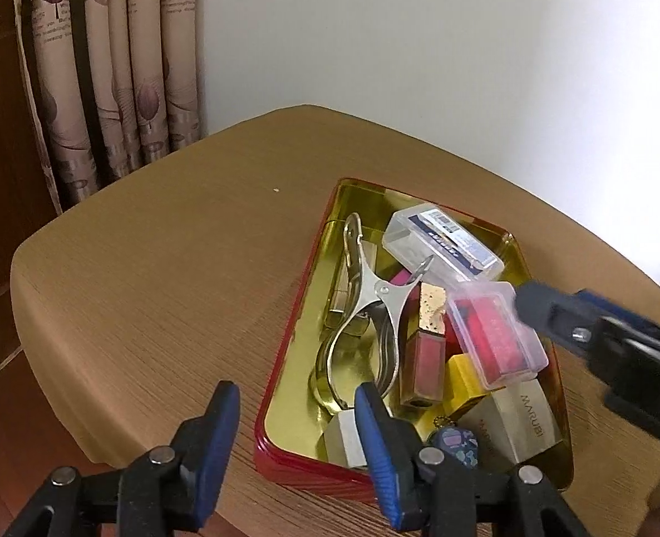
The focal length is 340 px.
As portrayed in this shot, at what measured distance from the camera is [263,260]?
30.7 centimetres

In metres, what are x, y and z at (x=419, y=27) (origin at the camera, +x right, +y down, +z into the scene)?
(0.170, -0.429, 0.488)

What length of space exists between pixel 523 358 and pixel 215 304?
22.9cm

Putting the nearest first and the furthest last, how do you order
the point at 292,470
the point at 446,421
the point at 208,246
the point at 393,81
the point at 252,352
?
the point at 292,470 < the point at 446,421 < the point at 252,352 < the point at 208,246 < the point at 393,81

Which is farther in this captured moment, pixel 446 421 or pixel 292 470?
pixel 446 421

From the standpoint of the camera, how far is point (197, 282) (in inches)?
10.86

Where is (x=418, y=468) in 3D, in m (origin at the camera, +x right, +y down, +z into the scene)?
(0.023, 0.047, 0.071)

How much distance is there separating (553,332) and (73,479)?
6.40 inches

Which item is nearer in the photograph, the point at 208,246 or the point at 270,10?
the point at 208,246

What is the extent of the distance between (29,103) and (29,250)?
0.466 m

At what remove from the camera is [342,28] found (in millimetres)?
553

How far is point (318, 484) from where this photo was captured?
0.146m

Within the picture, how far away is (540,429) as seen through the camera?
15.3cm

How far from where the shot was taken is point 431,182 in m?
0.483

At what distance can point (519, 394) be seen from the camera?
0.554ft

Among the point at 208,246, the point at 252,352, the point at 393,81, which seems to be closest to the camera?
the point at 252,352

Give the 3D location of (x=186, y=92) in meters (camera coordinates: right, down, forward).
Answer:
(-0.360, -0.467, 0.757)

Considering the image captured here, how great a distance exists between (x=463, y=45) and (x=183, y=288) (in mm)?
578

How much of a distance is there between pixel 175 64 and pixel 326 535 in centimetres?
93.2

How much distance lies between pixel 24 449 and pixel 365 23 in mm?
1263

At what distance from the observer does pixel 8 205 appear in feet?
1.814

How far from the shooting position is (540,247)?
0.418m

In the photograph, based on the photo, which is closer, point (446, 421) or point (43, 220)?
point (446, 421)
